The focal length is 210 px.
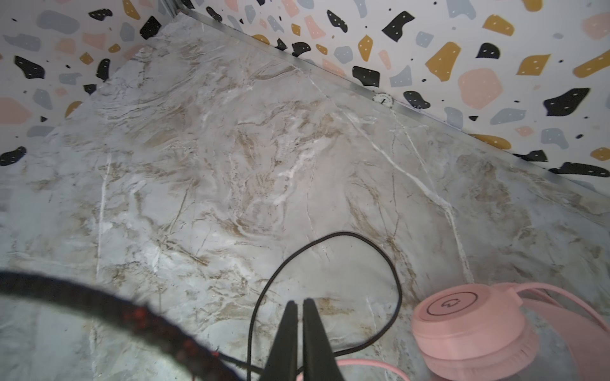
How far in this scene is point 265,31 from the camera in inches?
18.23

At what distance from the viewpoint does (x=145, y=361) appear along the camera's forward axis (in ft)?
0.907

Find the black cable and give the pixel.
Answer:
(343, 233)

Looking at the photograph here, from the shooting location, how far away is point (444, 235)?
30.0 cm

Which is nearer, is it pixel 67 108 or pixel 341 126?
pixel 341 126

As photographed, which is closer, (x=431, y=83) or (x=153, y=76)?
(x=431, y=83)

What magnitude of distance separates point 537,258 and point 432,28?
320 mm

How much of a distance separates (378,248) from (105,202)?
448 millimetres

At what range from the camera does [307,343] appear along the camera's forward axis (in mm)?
69

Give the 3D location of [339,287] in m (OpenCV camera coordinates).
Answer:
(0.052, 0.125, 0.289)

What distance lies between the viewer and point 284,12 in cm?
40.0

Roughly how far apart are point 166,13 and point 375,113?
1.957 ft

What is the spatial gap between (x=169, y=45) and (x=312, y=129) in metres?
0.394

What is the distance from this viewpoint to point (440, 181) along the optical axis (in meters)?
0.328

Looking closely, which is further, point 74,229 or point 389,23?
point 74,229

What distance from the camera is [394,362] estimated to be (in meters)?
0.256

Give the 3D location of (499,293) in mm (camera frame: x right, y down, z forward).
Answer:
(190, 94, 203)

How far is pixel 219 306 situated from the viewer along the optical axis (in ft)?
0.958
